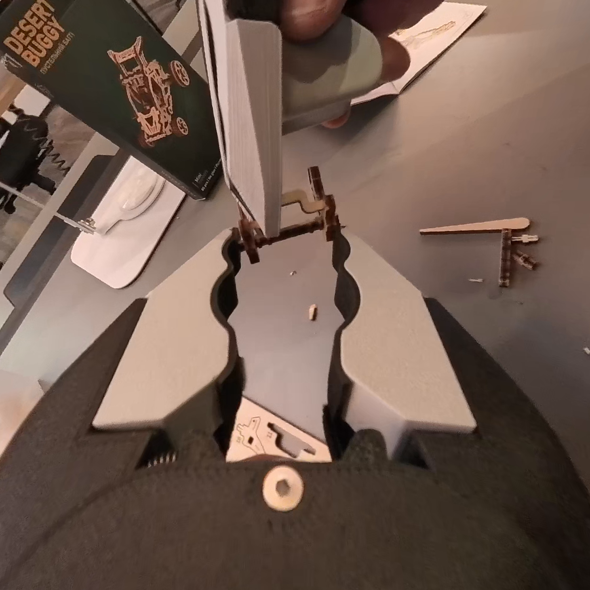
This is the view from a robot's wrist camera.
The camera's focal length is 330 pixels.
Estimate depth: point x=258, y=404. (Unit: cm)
Somewhere near 21.3cm.
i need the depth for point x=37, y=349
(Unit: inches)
That's 14.4in.
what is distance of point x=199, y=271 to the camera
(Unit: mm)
102mm, roughly.
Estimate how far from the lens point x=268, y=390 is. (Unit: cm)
It's about 21.3cm away.
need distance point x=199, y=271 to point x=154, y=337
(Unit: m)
About 0.029m.
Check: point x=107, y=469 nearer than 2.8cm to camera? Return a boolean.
false
